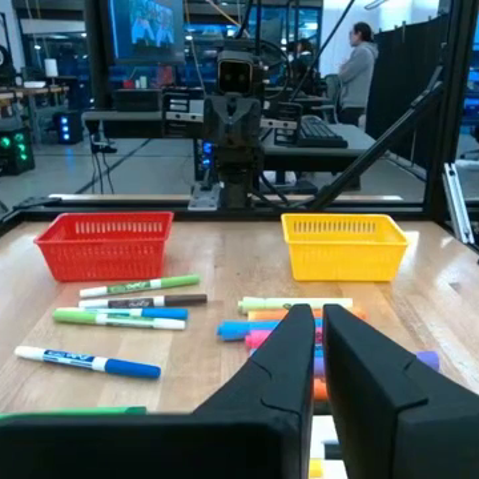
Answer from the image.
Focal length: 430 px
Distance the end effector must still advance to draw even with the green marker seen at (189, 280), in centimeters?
Approx. 37.5 cm.
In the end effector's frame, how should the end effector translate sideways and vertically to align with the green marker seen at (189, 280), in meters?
0.109 m to the left, 0.162 m down.
